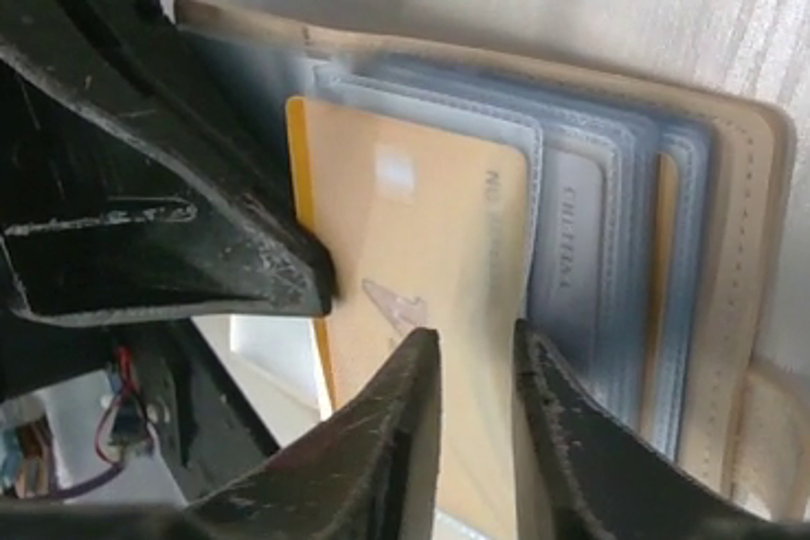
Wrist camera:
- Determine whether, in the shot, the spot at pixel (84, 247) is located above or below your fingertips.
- The spot at pixel (84, 247) appears above the fingertips in the shot.
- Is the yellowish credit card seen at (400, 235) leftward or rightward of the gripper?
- Left for the yellowish credit card seen at (400, 235).
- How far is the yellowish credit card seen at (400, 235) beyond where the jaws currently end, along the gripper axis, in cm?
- Around 2.1 cm forward.
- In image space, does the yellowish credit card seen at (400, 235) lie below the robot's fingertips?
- No.
